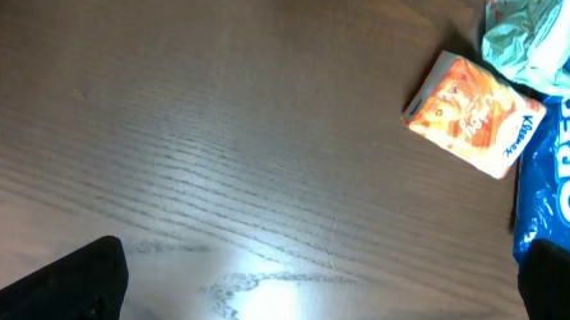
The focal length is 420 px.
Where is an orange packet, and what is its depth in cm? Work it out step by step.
Location: (468, 114)
Endpoints: (423, 85), (525, 146)
Size in pixels = √((525 - 423)² + (146 - 85)²) = 119 px
Real size ≈ 7.3 cm
Depth = focal length · real size / size in pixels = 420 · 7.3 / 119 = 25.8 cm
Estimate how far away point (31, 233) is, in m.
0.270
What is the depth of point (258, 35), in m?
0.260
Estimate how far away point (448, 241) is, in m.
0.294
